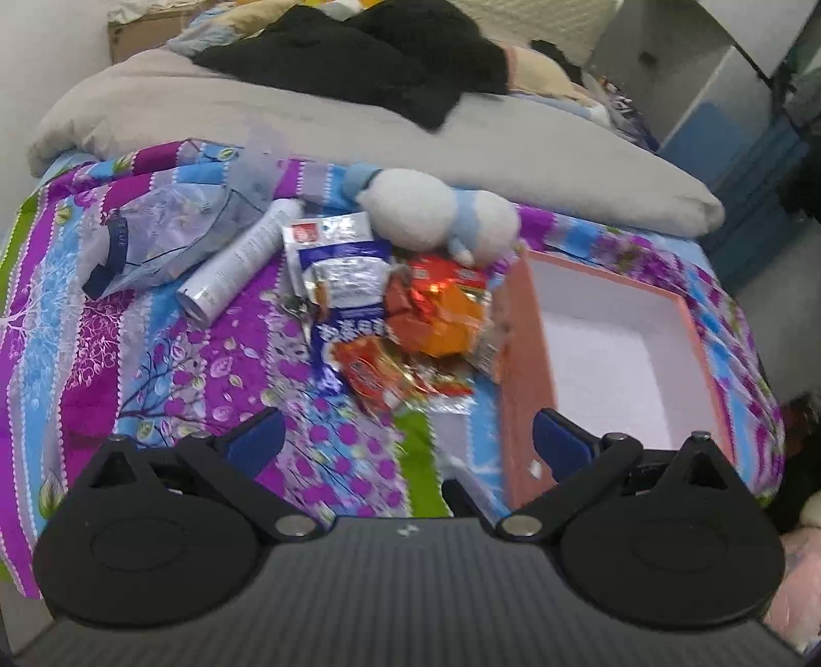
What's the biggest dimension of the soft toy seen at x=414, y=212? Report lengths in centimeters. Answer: It's about 26.5cm long.
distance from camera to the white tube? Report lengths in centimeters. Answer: Depth: 40.5cm.
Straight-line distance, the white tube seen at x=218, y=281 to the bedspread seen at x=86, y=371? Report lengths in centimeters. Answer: Close to 19.6cm.
